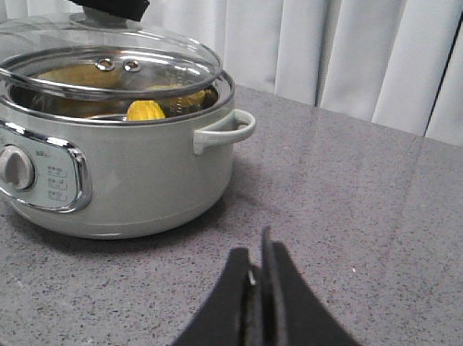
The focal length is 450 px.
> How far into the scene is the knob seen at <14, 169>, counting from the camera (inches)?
The estimated depth of the knob seen at <14, 169> from the camera is 15.2 inches.
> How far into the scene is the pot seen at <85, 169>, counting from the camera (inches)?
The estimated depth of the pot seen at <85, 169> from the camera is 14.9 inches.
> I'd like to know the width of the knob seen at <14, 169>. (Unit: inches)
The estimated width of the knob seen at <14, 169> is 1.4 inches.
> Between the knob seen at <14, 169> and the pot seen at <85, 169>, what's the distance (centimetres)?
Between the knob seen at <14, 169> and the pot seen at <85, 169>, the distance is 6.3 centimetres.
